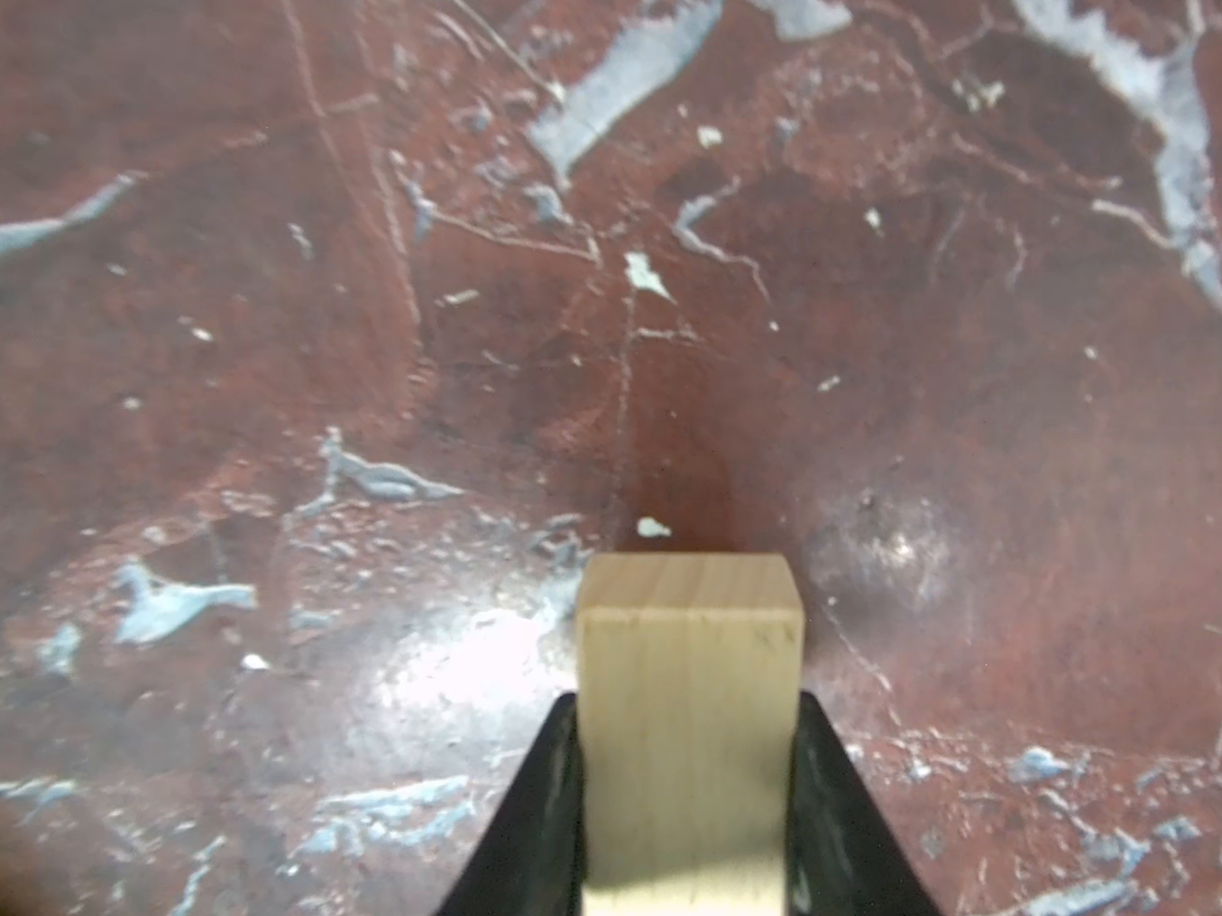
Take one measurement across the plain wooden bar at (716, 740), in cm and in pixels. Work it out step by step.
True size ≈ 2.9 cm
Opposite edges: (580, 740), (791, 740)
Size in the image = 791 − 580 = 211 px
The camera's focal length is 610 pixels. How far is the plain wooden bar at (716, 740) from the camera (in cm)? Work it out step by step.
Depth = focal length × true size ÷ size in the image = 610 × 2.9 ÷ 211 = 8.4 cm
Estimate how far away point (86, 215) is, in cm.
9.3
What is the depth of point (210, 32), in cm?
8.9
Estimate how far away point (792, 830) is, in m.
0.086
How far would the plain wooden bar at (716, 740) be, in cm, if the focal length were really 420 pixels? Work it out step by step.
Depth = focal length × true size ÷ size in the image = 420 × 2.9 ÷ 211 = 5.8 cm
